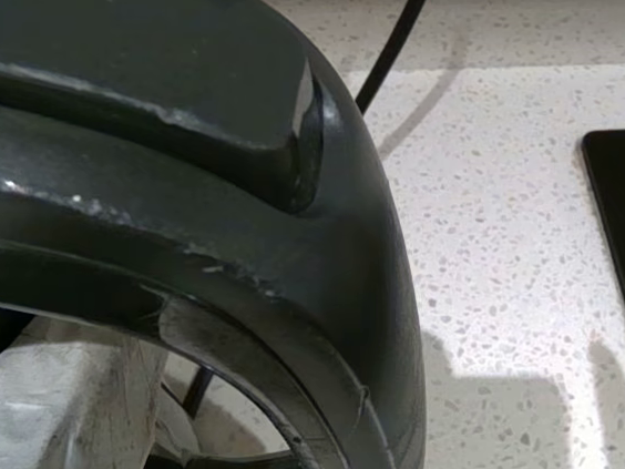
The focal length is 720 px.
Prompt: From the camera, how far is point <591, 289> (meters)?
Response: 0.311 meters or so.

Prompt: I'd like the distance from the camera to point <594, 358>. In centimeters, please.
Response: It's about 29.2 centimeters away.

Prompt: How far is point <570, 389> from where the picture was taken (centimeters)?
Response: Close to 28.5 centimeters.

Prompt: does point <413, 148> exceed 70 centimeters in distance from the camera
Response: no

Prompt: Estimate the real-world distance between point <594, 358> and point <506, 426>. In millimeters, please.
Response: Roughly 51 millimeters in a straight line.

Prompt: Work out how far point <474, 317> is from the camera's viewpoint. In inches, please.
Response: The camera is 12.1 inches from point <474, 317>.

